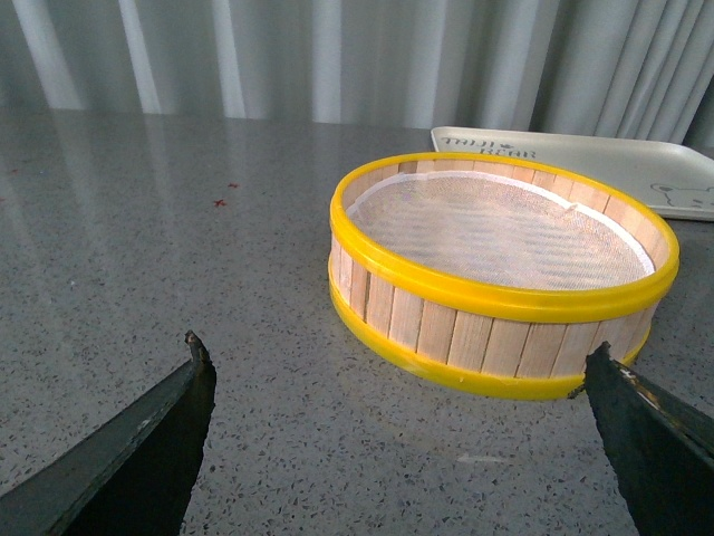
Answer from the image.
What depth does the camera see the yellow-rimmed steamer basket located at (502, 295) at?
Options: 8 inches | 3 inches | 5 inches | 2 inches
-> 8 inches
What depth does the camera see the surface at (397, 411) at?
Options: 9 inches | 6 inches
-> 9 inches
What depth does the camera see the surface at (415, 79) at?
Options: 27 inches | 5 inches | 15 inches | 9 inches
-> 27 inches
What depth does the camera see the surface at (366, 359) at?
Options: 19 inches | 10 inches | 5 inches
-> 10 inches
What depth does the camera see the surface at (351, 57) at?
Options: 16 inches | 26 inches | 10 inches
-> 26 inches
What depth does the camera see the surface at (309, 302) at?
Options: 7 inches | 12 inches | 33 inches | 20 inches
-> 12 inches
